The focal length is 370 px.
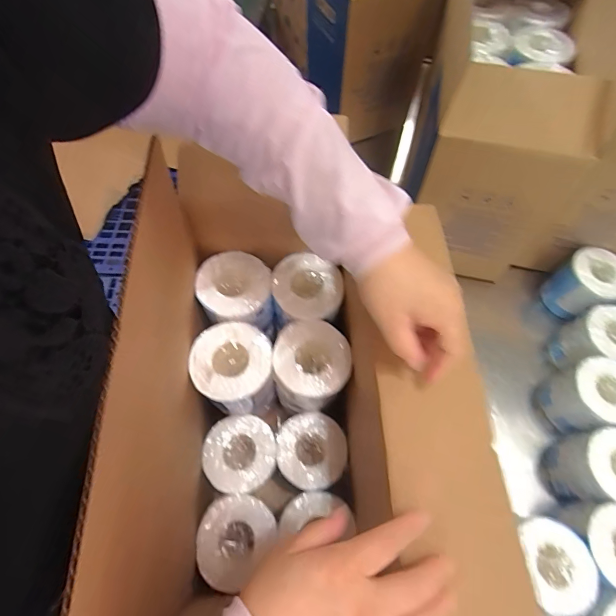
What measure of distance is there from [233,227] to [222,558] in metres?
0.405

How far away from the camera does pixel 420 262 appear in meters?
0.286

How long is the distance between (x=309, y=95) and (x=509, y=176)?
0.370m

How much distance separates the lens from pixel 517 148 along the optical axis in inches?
19.17

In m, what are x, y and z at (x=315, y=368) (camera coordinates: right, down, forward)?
(0.009, 0.074, 0.464)

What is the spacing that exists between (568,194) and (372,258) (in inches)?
16.91

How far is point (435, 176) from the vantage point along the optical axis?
1.844 feet

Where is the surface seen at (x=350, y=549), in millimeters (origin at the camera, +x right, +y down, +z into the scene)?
(28, 159, 254)

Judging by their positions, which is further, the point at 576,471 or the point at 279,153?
the point at 576,471

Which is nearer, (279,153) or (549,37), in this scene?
(279,153)

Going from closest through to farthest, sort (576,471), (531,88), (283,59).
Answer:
1. (283,59)
2. (531,88)
3. (576,471)

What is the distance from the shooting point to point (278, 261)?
1.723 feet

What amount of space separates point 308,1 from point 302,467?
864mm

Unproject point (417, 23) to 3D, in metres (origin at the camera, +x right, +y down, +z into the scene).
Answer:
(0.220, -0.568, 0.711)

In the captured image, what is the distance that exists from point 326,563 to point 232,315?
30.6 cm

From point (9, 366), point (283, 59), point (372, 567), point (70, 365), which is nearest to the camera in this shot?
point (9, 366)

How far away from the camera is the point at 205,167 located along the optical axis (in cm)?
42.9

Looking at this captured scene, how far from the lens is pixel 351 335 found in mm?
507

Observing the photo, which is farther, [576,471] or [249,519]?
[576,471]

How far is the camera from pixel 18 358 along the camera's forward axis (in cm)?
17.6

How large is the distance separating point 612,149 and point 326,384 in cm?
49.3

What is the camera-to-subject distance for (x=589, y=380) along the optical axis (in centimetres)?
55.4

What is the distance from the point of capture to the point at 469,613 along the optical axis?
275mm
